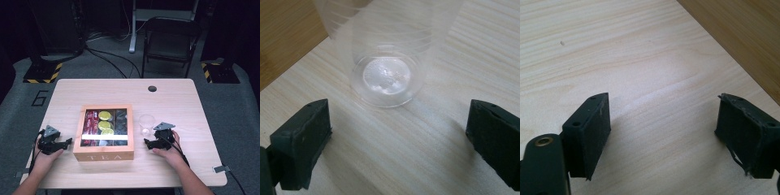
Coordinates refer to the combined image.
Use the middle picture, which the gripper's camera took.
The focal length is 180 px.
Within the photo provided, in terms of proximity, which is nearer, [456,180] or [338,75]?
[456,180]

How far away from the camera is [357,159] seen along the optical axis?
3.76 inches

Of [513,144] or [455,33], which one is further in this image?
[455,33]

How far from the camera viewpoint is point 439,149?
99 millimetres

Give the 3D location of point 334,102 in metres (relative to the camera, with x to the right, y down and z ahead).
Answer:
(-0.036, 0.003, 0.112)

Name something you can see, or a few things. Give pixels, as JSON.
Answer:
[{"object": "cup", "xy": [388, 77]}]

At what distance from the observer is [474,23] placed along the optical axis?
0.500 feet

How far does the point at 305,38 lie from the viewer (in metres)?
0.123

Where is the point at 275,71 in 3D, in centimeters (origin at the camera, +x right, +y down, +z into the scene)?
(-7.7, -1.8, 11.5)

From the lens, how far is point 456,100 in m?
0.115

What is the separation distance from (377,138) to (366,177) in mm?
21

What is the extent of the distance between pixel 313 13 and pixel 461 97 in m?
0.114

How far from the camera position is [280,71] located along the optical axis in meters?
0.119

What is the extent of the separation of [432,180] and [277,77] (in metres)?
0.118

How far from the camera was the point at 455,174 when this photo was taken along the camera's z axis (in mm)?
93

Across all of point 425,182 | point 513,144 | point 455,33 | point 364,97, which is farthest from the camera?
point 455,33

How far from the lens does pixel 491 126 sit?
2.99 inches
